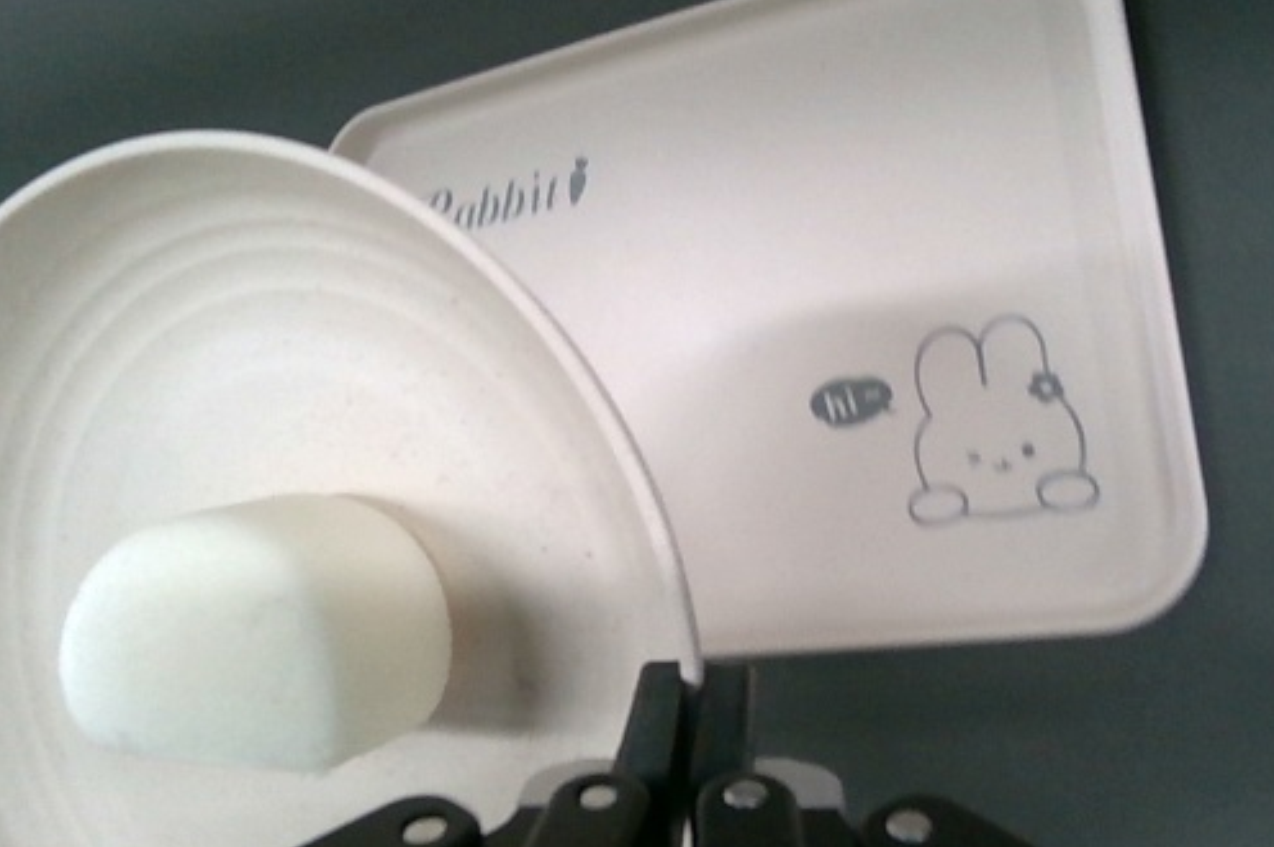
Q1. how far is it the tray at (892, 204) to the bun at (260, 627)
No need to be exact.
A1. 9 in

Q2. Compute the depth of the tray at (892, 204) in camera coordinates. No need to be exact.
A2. 13 in

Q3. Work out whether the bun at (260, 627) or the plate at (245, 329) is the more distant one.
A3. the plate

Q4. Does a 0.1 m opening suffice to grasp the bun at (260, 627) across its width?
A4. yes

